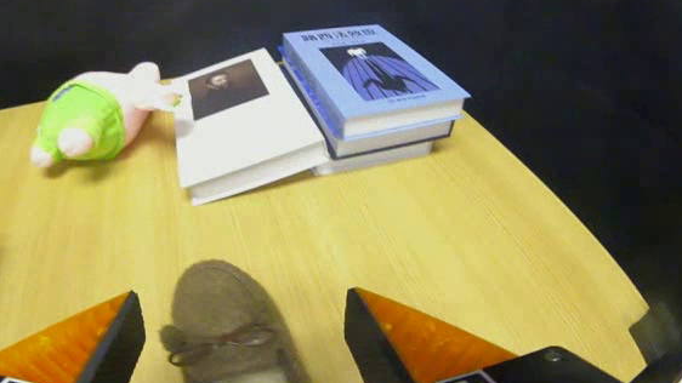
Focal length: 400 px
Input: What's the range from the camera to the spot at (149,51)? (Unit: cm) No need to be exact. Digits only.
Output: 64
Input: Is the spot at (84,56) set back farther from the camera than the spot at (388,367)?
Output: yes
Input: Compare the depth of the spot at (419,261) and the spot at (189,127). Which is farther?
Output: spot at (189,127)
